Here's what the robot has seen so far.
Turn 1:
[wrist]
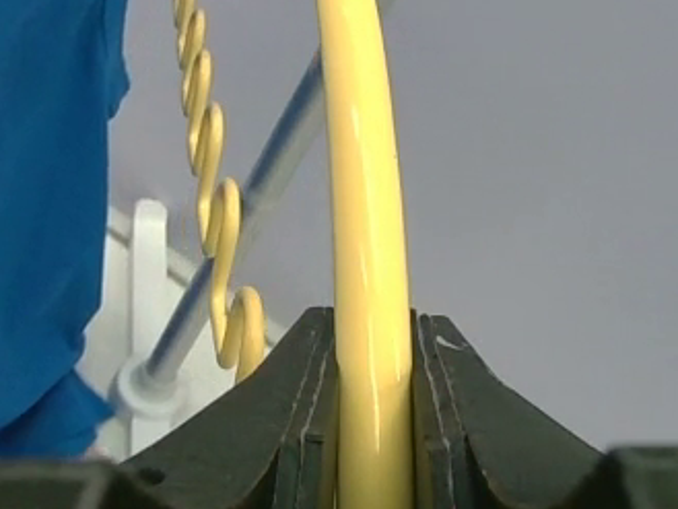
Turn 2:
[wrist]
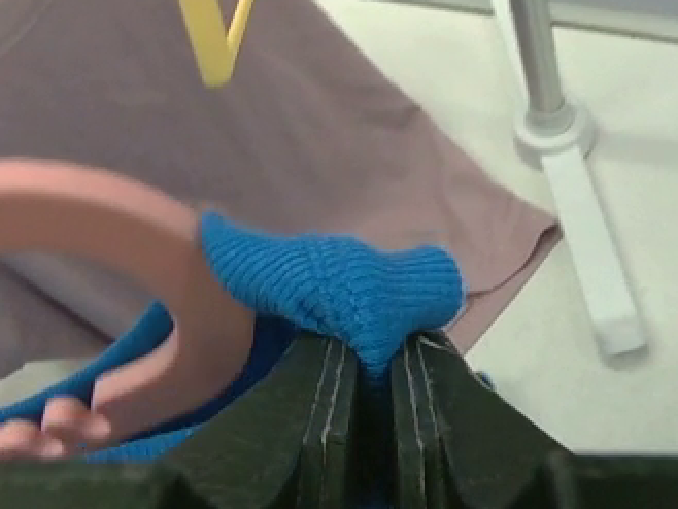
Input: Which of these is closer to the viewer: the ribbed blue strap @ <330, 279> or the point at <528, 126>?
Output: The ribbed blue strap @ <330, 279>.
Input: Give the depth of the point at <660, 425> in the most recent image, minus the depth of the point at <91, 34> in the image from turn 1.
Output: 81 millimeters.
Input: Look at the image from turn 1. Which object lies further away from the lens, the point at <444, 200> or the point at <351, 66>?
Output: The point at <444, 200>.
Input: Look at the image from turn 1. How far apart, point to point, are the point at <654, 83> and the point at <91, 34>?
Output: Roughly 341 millimeters.
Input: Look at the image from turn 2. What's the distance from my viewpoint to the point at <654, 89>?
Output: Roughly 608 millimeters.
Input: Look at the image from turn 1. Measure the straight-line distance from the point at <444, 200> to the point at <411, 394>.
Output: Roughly 528 millimeters.
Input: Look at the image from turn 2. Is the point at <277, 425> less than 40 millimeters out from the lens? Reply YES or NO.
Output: NO.
